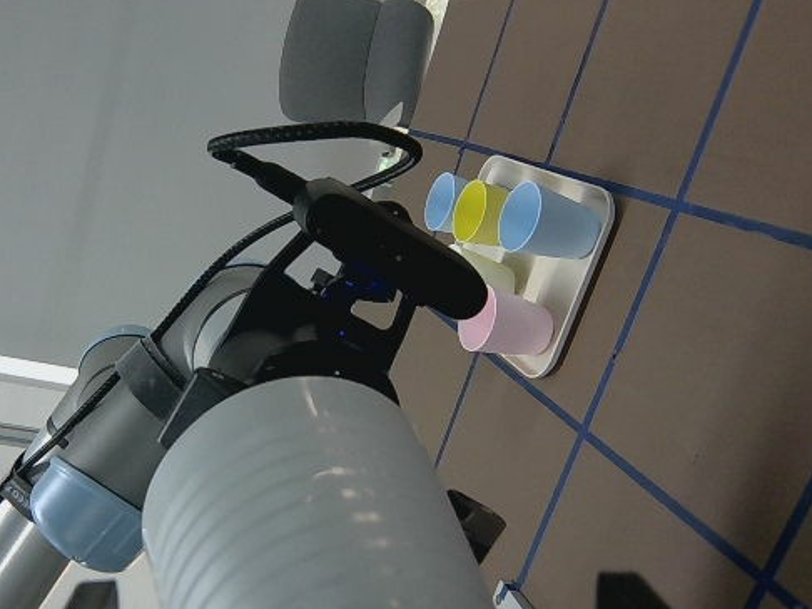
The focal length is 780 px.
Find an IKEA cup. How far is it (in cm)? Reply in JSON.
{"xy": [477, 218], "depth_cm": 93.0}
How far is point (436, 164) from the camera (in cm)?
124.8
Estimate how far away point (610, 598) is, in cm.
14.0
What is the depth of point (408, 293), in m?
0.326
